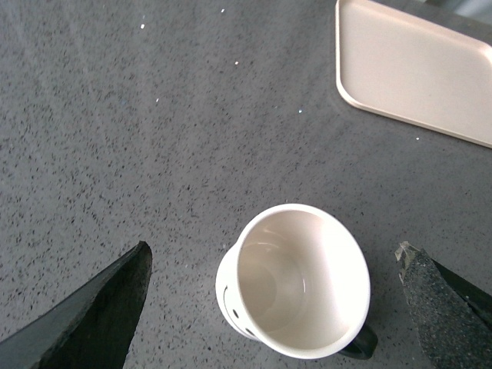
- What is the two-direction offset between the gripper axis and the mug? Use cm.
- right by 3.3cm, down by 13.9cm
